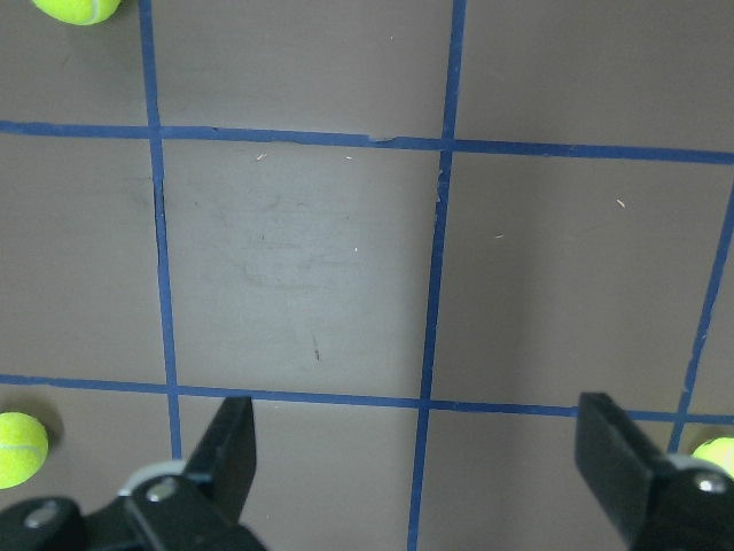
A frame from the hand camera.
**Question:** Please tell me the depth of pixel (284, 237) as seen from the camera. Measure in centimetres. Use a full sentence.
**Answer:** Seen from the camera, pixel (284, 237) lies at a depth of 46 centimetres.

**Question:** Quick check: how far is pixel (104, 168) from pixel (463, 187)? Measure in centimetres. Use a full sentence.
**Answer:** The 3D distance between pixel (104, 168) and pixel (463, 187) comes to 30 centimetres.

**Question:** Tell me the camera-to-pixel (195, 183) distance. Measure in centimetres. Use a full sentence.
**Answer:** Pixel (195, 183) sits 45 centimetres from the camera.

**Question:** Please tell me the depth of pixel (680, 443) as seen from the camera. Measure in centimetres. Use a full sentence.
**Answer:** From the lens, pixel (680, 443) is about 51 centimetres away.

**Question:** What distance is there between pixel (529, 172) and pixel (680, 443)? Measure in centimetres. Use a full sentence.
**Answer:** distance from pixel (529, 172) to pixel (680, 443) is roughly 30 centimetres

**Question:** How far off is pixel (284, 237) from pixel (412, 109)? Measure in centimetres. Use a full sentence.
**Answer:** The Euclidean distance from pixel (412, 109) to pixel (284, 237) measures 15 centimetres.

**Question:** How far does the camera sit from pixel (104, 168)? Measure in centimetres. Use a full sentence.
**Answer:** In camera coordinates, pixel (104, 168) has a depth of 45 centimetres.

